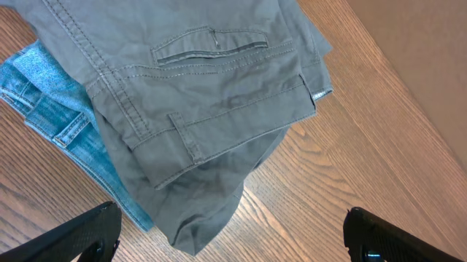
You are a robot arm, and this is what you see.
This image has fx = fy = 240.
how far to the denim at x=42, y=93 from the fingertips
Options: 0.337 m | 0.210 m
0.210 m
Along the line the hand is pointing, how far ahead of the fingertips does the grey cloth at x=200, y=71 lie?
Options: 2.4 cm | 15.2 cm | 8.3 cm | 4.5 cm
15.2 cm
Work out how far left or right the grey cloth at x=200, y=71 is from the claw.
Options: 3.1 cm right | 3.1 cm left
3.1 cm left
